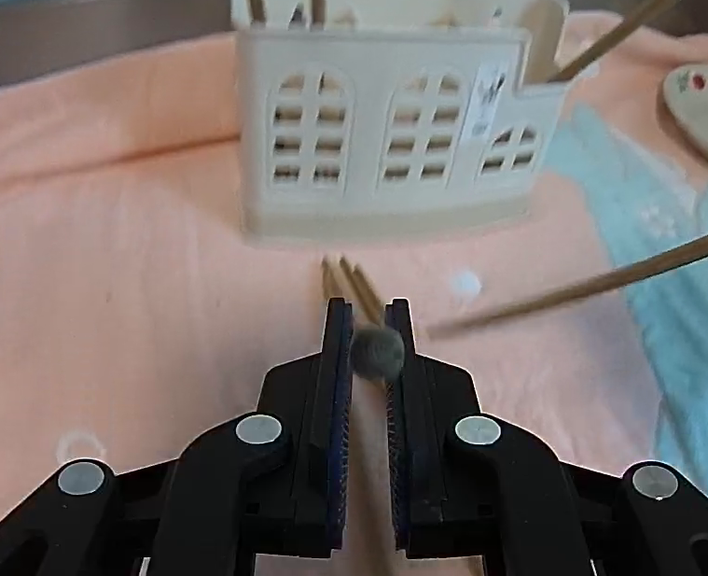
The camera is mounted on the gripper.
Operator: I want to know how far the caddy at (391, 119) is from the surface at (43, 105).
Robot: 24.6cm
Operator: which of the surface at (429, 279) and the surface at (586, 80) does the camera see from farther away
Robot: The surface at (586, 80)
Operator: Could you tell me how far apart the surface at (429, 279) and the surface at (133, 189) really are?
Robot: 20.1cm
Operator: Report the depth value at the caddy at (391, 119).
Robot: 28.5cm
Operator: The surface at (43, 105) is it farther from camera than the surface at (208, 365)?
Robot: Yes
Operator: How far is the surface at (191, 514) from me, looking through this camera?
Robot: 6.8cm
